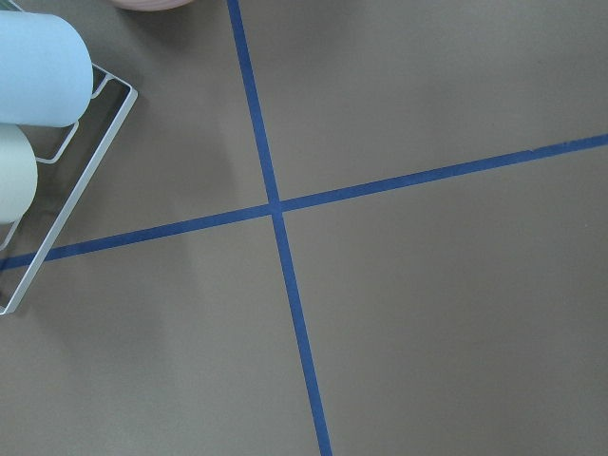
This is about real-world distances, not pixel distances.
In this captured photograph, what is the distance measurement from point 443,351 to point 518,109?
9.14 inches

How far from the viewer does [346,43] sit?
0.406m

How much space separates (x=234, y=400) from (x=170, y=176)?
8.51 inches

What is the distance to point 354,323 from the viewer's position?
0.406 metres

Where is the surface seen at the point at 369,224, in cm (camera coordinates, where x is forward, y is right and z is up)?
(40.6, 5.9, 0.5)

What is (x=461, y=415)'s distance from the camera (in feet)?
1.343

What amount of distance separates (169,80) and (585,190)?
39.7cm

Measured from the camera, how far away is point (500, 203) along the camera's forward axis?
1.330ft

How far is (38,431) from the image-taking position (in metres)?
0.407

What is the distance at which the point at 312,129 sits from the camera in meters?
0.404

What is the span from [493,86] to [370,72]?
0.114m

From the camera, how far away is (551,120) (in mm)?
405

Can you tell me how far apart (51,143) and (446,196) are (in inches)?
14.60

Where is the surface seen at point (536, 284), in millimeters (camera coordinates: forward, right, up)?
(404, 212, -49)

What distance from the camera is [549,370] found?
0.405 meters

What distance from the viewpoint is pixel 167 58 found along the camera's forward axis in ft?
1.346

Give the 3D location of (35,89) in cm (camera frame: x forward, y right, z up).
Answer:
(28.6, -17.5, 9.2)

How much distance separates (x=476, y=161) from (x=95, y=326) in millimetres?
383
